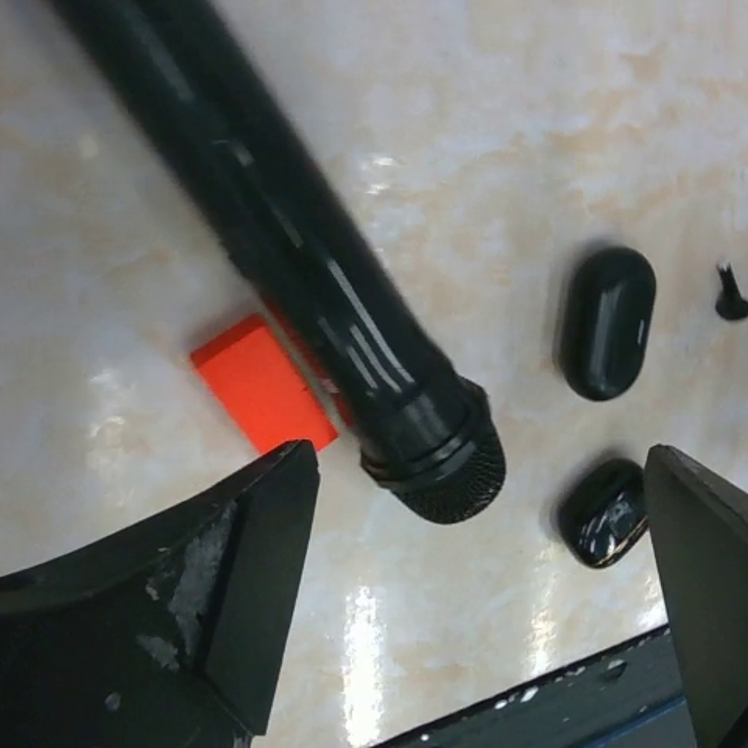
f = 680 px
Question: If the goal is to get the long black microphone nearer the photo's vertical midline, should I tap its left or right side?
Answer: Left

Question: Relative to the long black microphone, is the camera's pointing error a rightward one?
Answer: Yes

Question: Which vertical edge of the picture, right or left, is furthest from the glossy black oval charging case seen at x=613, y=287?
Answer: Left

